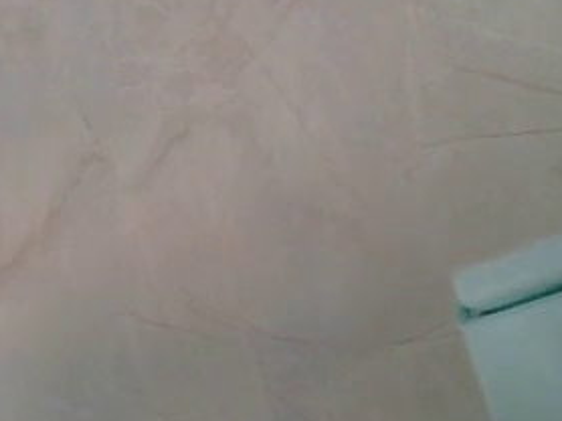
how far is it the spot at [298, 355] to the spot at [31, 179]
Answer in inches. Roughly 7 inches in a straight line.
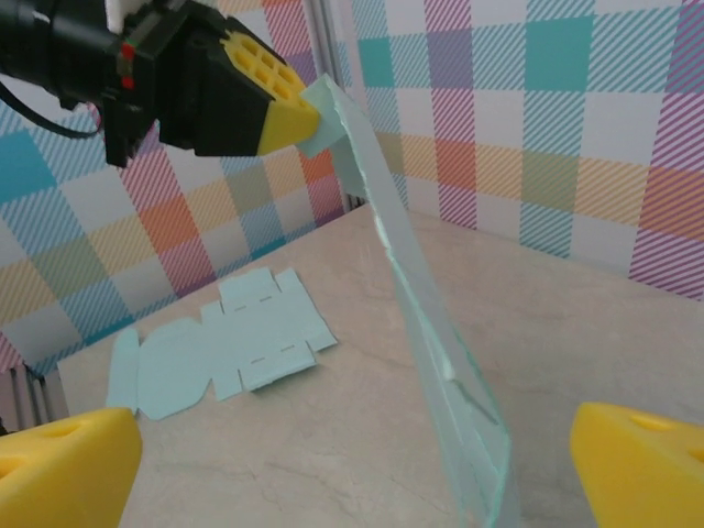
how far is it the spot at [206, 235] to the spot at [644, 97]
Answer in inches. Roughly 29 inches in a straight line.
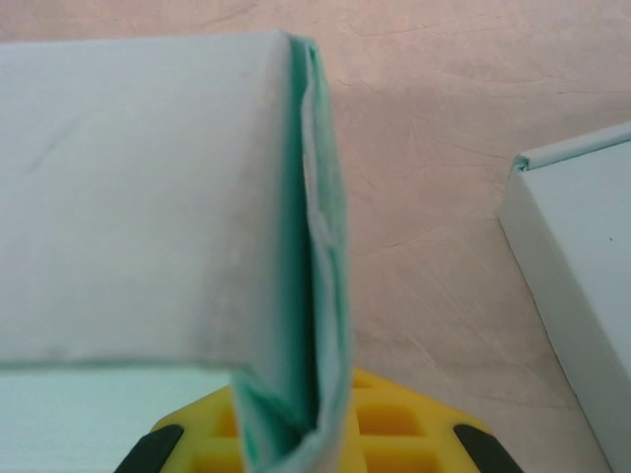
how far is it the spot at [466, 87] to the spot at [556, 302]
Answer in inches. Roughly 5 inches in a straight line.
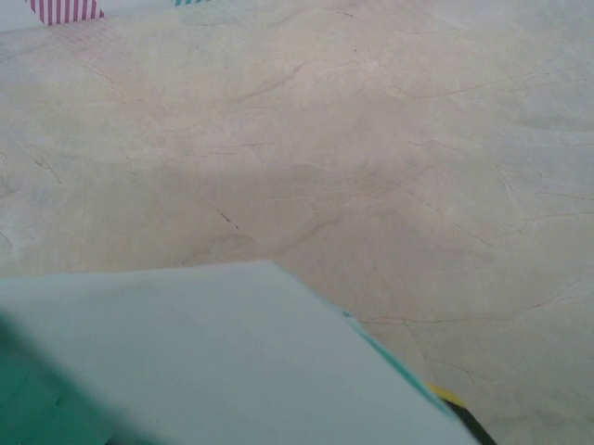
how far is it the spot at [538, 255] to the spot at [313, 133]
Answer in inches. Roughly 6 inches in a straight line.
